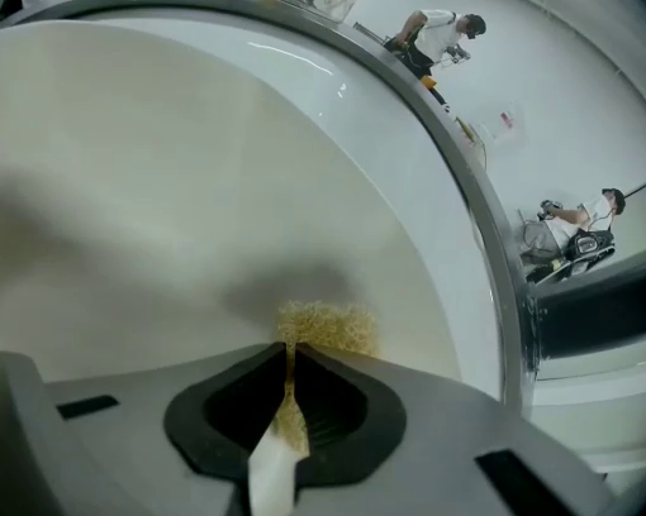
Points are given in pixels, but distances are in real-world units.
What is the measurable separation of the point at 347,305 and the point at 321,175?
8.1 cm

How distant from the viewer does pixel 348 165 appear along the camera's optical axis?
4.20 inches

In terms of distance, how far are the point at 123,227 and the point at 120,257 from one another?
17mm

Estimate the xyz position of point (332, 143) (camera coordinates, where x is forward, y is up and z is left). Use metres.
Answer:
(0.105, 0.069, -0.007)

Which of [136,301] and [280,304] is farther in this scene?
[280,304]

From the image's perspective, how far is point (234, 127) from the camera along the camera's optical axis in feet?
0.284

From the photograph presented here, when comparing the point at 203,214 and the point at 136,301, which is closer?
the point at 136,301

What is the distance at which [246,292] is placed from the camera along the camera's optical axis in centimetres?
11.0

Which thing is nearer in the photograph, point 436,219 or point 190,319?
point 190,319

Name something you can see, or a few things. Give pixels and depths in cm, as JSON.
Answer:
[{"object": "yellow scrub sponge", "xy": [327, 325], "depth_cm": 12.1}]

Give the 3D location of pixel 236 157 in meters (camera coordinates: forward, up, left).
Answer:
(0.092, 0.057, 0.047)

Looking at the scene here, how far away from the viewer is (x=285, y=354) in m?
0.101

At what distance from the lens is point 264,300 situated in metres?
0.113

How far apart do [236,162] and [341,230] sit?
0.072 m

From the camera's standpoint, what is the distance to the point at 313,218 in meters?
0.108

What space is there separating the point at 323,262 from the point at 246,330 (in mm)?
62

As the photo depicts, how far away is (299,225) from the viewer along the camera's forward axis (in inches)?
4.32

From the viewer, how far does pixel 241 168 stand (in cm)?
9.6
